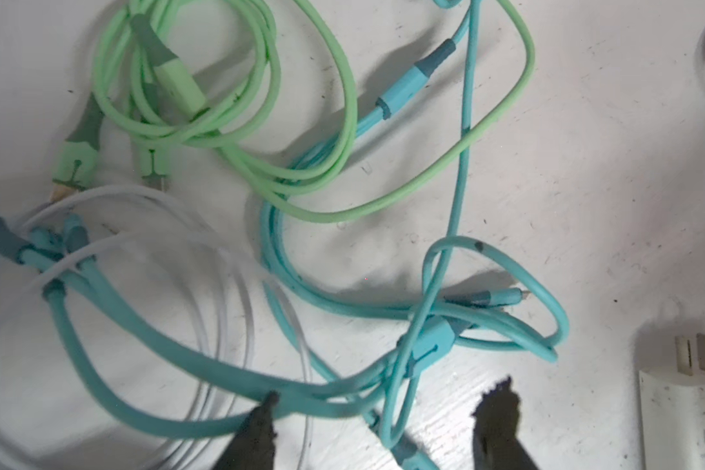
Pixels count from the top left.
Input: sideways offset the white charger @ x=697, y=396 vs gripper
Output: Probably 0.141 m right.
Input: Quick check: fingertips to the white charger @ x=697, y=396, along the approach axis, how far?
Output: Estimated 0.062 m.
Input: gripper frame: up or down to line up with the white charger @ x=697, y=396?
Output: It's down.
